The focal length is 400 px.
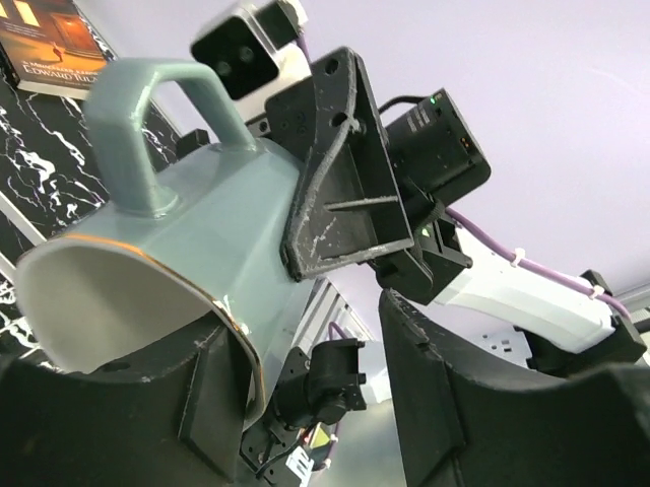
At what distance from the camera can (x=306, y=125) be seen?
0.682 feet

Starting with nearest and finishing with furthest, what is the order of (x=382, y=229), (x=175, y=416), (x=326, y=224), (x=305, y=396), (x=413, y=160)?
(x=175, y=416) < (x=326, y=224) < (x=382, y=229) < (x=413, y=160) < (x=305, y=396)

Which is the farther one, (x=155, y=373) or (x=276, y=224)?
(x=276, y=224)

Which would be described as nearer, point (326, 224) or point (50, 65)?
point (326, 224)

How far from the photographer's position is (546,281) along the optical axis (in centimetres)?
36.1

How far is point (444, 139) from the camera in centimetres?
25.2

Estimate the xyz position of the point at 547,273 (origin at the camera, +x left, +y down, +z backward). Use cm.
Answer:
(-20.6, 2.4, -36.6)

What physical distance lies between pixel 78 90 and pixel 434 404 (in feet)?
2.09

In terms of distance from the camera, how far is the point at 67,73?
53.3cm

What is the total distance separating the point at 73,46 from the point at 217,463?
2.216ft

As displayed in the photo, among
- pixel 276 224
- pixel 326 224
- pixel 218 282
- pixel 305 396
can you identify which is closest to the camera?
pixel 218 282

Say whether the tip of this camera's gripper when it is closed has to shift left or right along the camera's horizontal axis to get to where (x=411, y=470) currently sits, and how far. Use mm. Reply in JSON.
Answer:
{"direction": "right", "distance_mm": 22}

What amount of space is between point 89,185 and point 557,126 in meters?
0.68

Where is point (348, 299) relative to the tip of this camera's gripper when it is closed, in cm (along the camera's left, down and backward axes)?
(-4.9, 9.1, -68.5)

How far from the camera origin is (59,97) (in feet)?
1.72

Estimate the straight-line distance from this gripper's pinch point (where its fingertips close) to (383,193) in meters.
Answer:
0.07

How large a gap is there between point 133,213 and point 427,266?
0.24 meters

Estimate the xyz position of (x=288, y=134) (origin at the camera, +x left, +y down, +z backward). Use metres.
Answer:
(0.020, -0.061, -0.213)

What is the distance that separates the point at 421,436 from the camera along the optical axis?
8.3cm

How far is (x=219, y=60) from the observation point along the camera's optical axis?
232 millimetres

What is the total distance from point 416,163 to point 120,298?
19.9 centimetres

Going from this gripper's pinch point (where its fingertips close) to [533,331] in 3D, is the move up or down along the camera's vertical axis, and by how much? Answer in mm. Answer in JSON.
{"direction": "down", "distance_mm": 62}

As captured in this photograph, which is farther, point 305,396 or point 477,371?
point 305,396

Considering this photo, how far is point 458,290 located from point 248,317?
0.26 m

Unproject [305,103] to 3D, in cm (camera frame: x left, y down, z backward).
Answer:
(1.1, -7.6, -20.8)

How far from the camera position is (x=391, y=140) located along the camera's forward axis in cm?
26.5

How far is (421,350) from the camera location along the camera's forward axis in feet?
0.29
